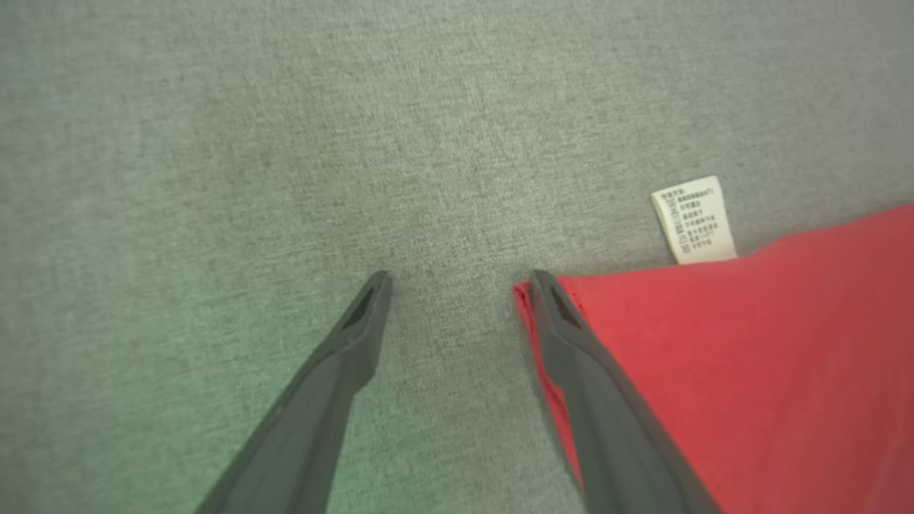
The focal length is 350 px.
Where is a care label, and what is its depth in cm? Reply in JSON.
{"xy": [695, 219], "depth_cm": 12.2}
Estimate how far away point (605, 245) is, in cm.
11.5
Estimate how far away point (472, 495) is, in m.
0.104
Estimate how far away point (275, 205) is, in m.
0.095
